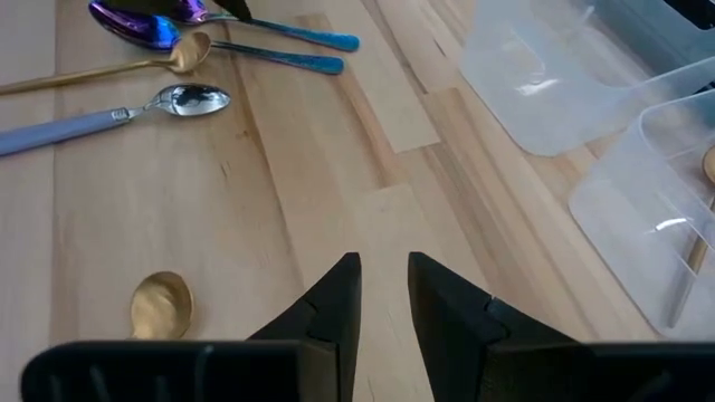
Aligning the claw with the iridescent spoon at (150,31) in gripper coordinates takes 6.8 in to the left and 3.3 in up.
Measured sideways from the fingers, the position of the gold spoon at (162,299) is 4.5 in to the left.
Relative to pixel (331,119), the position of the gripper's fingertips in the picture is lower.
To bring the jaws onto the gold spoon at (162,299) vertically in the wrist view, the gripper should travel 2.4 in down.
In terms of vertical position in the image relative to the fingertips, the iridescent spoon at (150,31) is further up.
